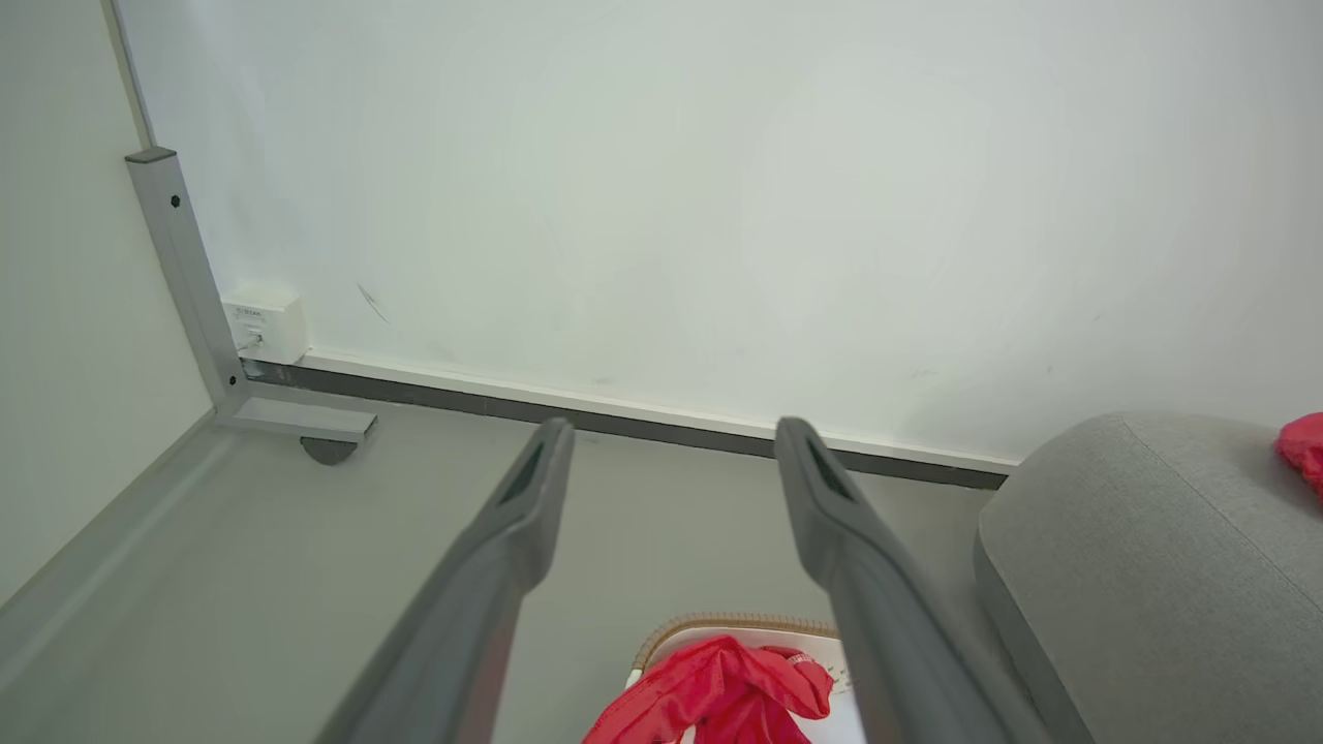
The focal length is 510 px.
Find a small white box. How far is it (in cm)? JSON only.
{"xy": [264, 308], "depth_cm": 67.4}
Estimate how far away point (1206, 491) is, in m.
0.45
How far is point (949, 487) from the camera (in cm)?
91.6
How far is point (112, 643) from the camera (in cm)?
46.2
